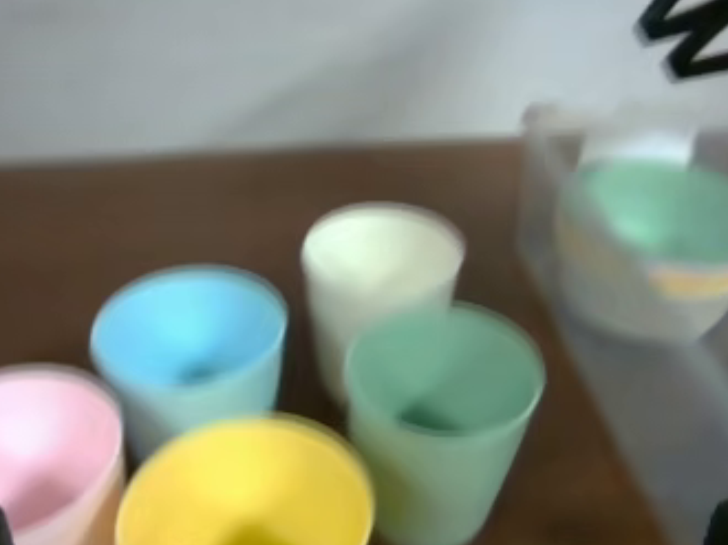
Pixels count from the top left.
Suppose something hits the blue cup at pixel <193, 323> on the side opposite the pink cup at pixel <9, 442>. Does the blue cup at pixel <193, 323> move right or left in the image? -> left
If you average the pixel positions of the pink cup at pixel <9, 442> and the blue cup at pixel <193, 323>, is the result to the left or right of the blue cup at pixel <193, 323>? -> left
Suppose two copies of the pale yellow-green cup at pixel <245, 506> slid sideways at the same speed in opposite directions. Which way, left or right, is the one that exits the photo first going? -> left
Which half of the photo would you search to find the green bowl at pixel <698, 221>, left or right? -> right
Pushing it away from the image centre, which direction does the green bowl at pixel <698, 221> go: left or right? -> right
